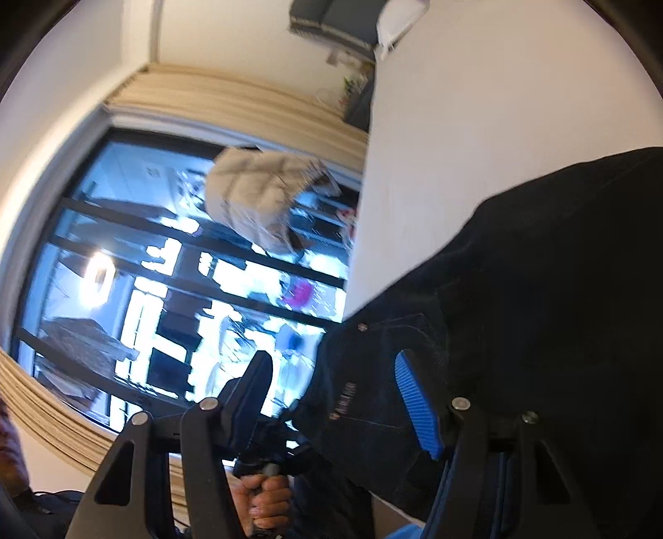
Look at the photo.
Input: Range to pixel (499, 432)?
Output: It's 6.7 centimetres away.
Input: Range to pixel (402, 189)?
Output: It's 35.8 centimetres away.
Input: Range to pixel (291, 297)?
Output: It's 261.0 centimetres away.
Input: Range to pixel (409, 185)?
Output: It's 34.0 centimetres away.
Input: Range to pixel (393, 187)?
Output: It's 39.0 centimetres away.
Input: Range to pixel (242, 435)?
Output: It's 7.4 centimetres away.
